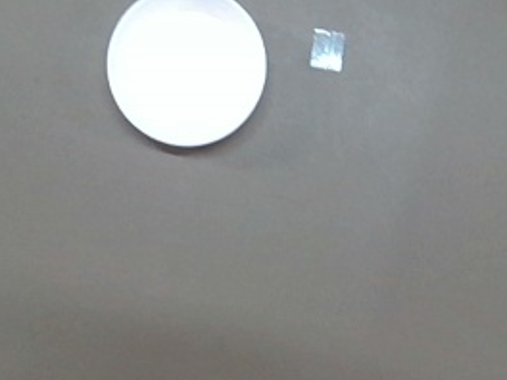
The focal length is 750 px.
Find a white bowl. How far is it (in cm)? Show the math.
Location: (187, 48)
Edges: (108, 66), (265, 66)
Apparent size = 265 - 108 = 157 px
Physical size ≈ 12.4 cm
Depth = focal length × physical size / apparent size = 750 × 12.4 / 157 = 59.2 cm
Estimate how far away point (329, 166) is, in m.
0.614
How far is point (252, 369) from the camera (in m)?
0.631
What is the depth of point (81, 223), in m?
0.617
